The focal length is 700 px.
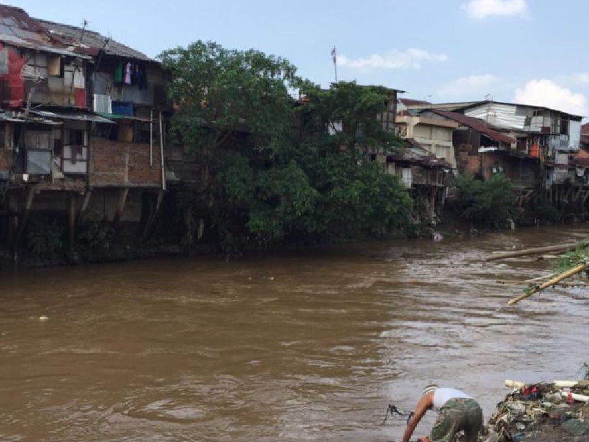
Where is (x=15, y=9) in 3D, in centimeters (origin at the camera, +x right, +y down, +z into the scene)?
(-885, -668, 2230)

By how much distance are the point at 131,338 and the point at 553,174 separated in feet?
126

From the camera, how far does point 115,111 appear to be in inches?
882

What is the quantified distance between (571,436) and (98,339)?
373 inches

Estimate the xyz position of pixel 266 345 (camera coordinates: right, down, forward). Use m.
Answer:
(-0.55, 2.40, 13.56)

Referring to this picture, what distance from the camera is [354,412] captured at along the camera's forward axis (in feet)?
31.9

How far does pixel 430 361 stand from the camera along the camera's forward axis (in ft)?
41.2

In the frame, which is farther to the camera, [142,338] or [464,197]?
[464,197]

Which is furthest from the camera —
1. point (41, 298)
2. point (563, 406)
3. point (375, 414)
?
point (41, 298)

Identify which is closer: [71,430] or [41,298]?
[71,430]

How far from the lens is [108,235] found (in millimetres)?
22943

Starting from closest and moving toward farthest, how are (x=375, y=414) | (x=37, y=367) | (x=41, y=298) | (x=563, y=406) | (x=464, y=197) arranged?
(x=563, y=406) → (x=375, y=414) → (x=37, y=367) → (x=41, y=298) → (x=464, y=197)

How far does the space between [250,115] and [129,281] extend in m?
6.65

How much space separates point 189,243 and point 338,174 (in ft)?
19.3

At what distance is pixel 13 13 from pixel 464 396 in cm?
2060

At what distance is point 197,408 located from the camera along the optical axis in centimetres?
989

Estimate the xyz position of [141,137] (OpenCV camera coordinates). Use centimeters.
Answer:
(-506, -276, 2316)

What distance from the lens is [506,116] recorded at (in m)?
46.7

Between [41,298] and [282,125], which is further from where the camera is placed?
[282,125]

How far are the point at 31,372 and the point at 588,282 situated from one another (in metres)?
8.94

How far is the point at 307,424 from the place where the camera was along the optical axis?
9219 mm

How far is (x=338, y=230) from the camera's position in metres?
27.4

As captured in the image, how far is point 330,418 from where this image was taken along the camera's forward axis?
31.1ft
